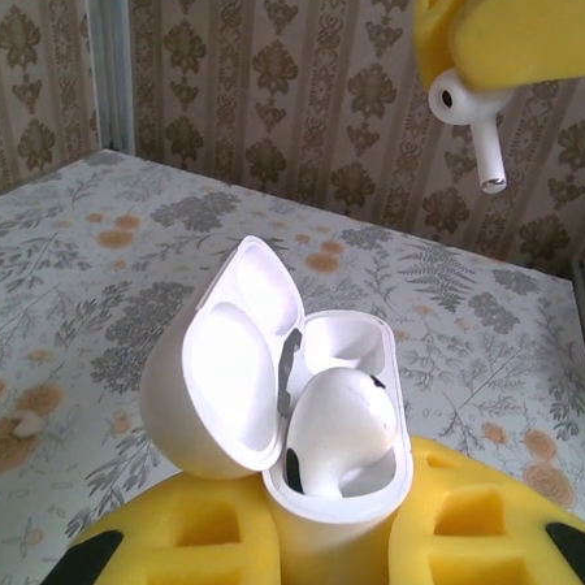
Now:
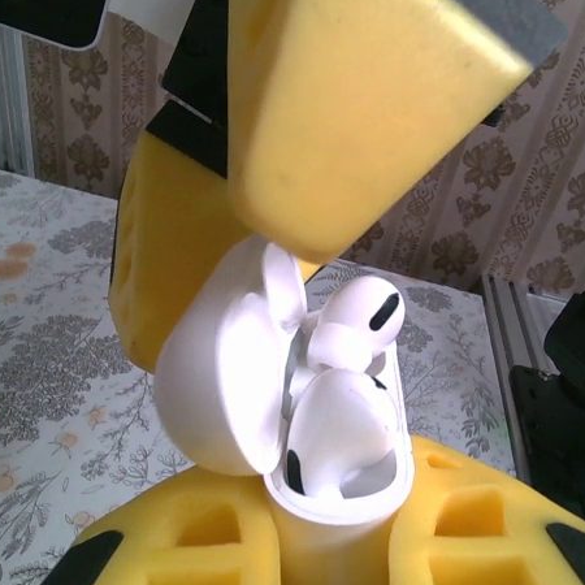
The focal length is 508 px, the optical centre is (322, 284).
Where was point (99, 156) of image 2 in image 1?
[194, 136]
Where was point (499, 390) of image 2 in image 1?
out of view
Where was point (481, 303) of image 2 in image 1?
[571, 289]
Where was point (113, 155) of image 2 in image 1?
[207, 135]
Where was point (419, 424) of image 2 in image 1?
[505, 403]
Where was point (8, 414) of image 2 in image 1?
[122, 367]
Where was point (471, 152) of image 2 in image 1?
[567, 131]
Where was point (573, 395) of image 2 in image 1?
out of view
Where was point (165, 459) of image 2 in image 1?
hidden
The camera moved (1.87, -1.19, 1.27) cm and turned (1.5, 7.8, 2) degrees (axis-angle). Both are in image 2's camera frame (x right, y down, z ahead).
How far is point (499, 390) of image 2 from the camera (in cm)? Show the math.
Same point in image 1: out of view, so can't triangulate
Depth ≈ 52.2 cm
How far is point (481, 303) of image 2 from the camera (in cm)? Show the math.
Same point in image 1: (571, 289)
Lens distortion: small
With the camera's turn undone = (571, 289) rotated by (-1.5, -7.8, -2) degrees = (490, 295)
Disparity in x = 490 − 481 = 9 px, too small to triangulate
Depth ≈ 66.8 cm
